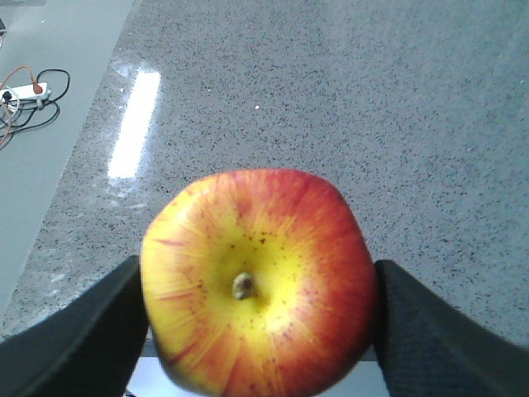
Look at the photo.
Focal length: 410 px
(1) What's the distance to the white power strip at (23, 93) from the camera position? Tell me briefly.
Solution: Approximately 70.0 inches.
